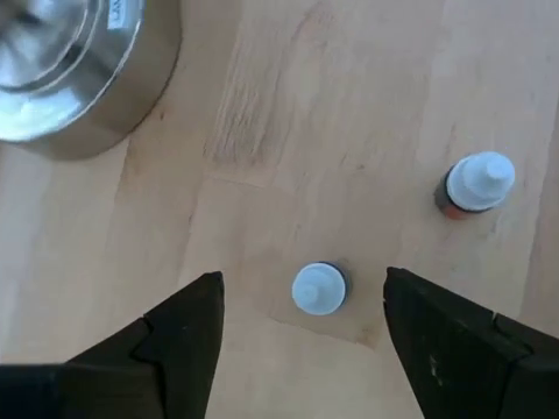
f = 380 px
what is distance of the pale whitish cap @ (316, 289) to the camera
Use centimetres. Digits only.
12.5
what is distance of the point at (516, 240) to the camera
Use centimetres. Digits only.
14.5
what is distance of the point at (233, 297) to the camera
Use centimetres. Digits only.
17.1
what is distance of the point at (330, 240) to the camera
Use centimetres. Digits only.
16.3
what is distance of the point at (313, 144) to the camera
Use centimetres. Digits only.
17.1
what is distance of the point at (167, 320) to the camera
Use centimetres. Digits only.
7.2
